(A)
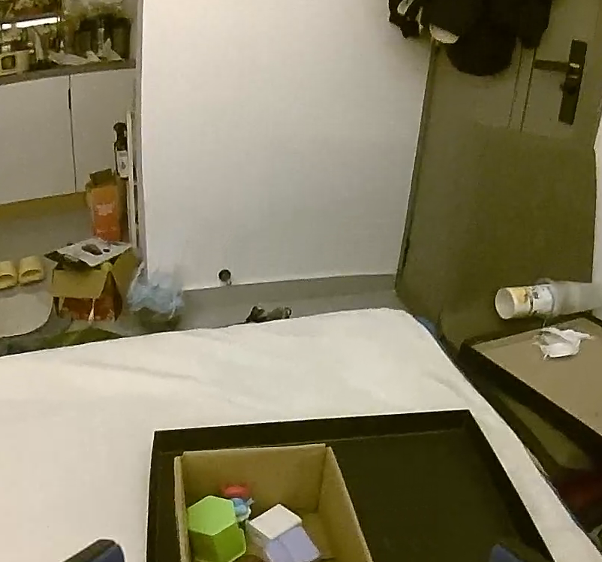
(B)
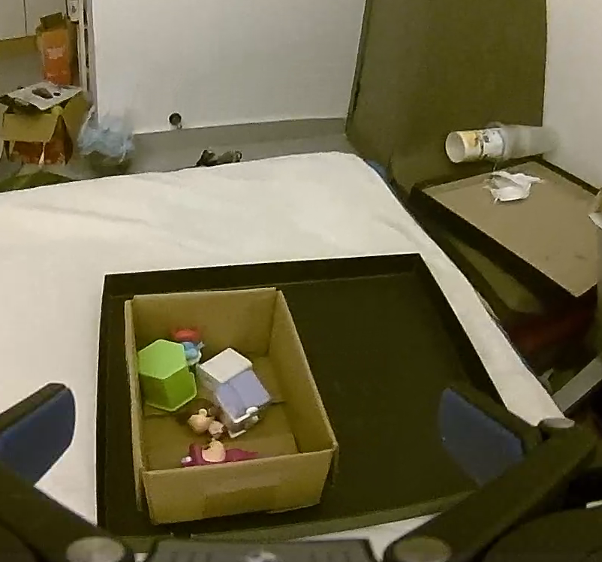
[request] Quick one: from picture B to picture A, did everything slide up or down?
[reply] down
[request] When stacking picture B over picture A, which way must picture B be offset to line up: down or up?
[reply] down
